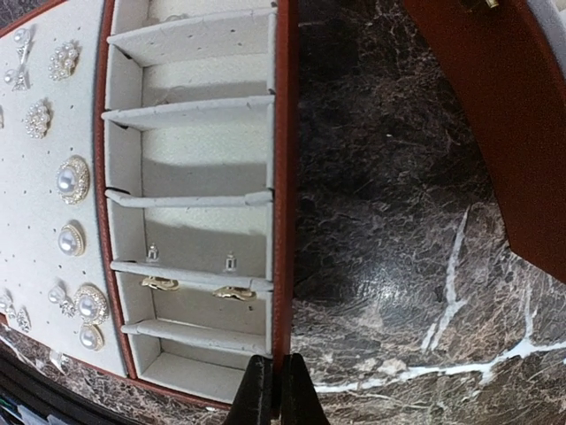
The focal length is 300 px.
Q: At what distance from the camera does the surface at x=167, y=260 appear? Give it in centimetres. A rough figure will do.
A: Approx. 10 cm
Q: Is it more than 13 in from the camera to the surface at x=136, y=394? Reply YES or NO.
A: NO
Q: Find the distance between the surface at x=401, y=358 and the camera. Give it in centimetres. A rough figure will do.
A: Approx. 13 cm
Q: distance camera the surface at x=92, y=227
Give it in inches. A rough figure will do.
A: Approx. 3 in
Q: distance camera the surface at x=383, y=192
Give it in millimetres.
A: Approx. 114 mm
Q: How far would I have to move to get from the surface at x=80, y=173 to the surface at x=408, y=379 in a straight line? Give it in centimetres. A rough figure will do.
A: Approx. 17 cm
